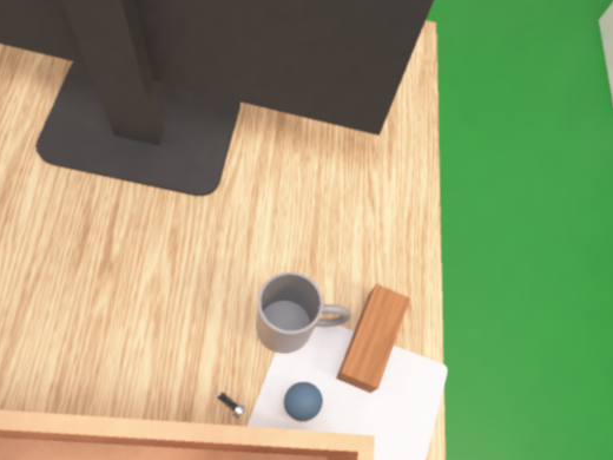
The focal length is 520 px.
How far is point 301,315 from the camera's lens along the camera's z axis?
0.61 metres

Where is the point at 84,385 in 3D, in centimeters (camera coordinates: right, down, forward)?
(-23.4, 16.6, 55.9)

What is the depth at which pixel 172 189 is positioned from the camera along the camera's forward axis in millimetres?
663

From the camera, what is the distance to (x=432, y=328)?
62.7cm

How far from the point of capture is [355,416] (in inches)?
22.40

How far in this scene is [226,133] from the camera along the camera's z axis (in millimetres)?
704

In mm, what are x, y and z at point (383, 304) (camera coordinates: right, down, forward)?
(91, 88, 589)

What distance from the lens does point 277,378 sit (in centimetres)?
58.0

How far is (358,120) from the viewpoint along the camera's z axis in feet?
1.99

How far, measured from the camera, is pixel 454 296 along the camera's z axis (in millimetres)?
1341
